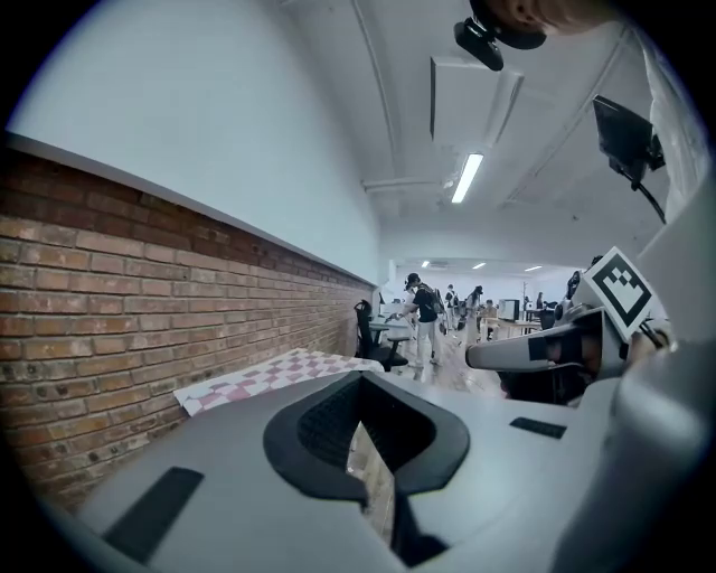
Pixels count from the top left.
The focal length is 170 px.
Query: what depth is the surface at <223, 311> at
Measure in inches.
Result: 24.8 inches
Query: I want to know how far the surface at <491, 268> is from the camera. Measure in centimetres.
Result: 409.2 centimetres
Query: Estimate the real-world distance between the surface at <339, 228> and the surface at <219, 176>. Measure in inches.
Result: 45.3 inches
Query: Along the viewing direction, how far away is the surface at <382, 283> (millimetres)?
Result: 3607 millimetres
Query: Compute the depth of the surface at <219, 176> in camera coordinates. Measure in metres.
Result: 0.441 metres
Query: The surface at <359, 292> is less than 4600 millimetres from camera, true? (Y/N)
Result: Y
